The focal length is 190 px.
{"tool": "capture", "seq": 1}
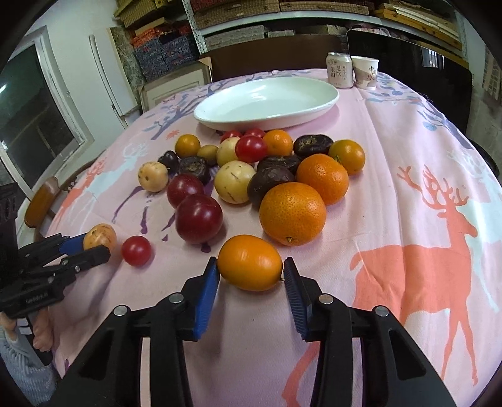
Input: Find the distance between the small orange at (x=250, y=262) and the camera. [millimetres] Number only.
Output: 109
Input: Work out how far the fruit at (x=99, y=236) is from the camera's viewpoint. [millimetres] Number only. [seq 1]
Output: 145
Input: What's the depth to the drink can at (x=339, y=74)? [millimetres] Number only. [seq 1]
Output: 328
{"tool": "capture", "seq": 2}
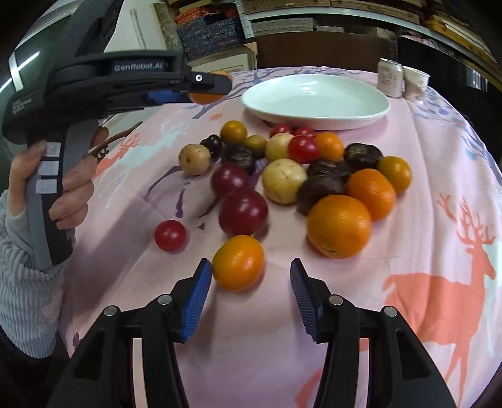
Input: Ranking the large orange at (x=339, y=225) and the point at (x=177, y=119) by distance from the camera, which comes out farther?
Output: point at (x=177, y=119)
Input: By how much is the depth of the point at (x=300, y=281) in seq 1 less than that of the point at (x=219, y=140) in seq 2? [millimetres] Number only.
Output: 142
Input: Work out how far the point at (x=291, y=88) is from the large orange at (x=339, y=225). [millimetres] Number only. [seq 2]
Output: 359
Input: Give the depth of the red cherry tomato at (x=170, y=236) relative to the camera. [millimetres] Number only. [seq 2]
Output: 161
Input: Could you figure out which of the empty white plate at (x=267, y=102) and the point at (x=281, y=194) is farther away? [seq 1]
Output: empty white plate at (x=267, y=102)
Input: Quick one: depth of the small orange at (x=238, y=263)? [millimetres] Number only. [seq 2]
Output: 112
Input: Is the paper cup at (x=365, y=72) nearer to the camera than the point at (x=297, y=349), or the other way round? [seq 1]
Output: point at (x=297, y=349)
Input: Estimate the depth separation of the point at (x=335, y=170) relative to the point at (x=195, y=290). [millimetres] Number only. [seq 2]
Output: 76
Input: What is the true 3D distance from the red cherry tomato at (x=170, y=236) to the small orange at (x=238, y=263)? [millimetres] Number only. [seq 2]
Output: 82
